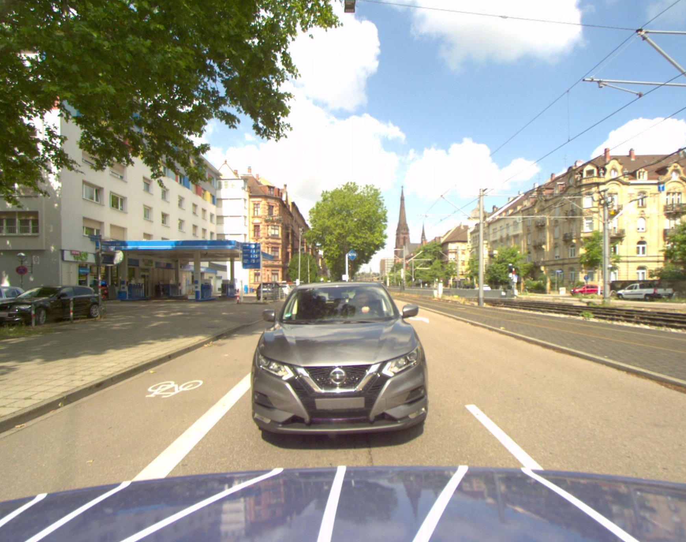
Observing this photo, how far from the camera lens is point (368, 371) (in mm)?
3166

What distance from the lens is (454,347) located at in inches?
347

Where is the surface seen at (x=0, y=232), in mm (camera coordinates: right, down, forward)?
(-23795, -2638, 25132)

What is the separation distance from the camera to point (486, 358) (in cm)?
745

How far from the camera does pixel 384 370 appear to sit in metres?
3.13

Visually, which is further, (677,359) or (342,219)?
(342,219)

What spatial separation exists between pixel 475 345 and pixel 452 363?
2150 mm

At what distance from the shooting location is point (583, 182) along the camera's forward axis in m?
53.6

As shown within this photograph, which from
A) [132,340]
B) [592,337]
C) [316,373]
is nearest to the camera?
[316,373]

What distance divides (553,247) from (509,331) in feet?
198

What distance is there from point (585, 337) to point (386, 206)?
61987 mm

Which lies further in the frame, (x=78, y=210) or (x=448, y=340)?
(x=78, y=210)

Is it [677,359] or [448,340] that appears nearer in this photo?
[677,359]

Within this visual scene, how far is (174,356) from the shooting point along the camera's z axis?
8255 mm

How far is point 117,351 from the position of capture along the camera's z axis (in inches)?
344

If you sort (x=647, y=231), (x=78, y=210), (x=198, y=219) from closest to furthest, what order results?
1. (x=78, y=210)
2. (x=198, y=219)
3. (x=647, y=231)

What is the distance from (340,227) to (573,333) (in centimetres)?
5527

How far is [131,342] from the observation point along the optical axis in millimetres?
10067

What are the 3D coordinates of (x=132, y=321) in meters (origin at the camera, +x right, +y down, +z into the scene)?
(-8.78, 2.12, 14.89)

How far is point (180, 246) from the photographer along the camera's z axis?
2843cm

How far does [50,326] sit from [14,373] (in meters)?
8.05

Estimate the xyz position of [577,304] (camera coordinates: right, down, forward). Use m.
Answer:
(16.46, 2.40, 25.12)

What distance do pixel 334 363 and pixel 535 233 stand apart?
243 ft
